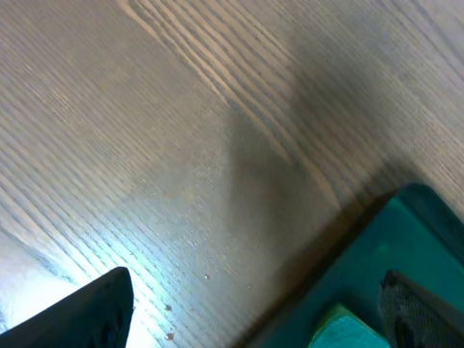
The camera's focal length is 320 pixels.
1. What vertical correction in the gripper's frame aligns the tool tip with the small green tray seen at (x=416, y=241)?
108 mm down
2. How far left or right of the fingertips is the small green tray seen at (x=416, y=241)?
146 mm right
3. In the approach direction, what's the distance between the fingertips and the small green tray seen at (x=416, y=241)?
159 mm
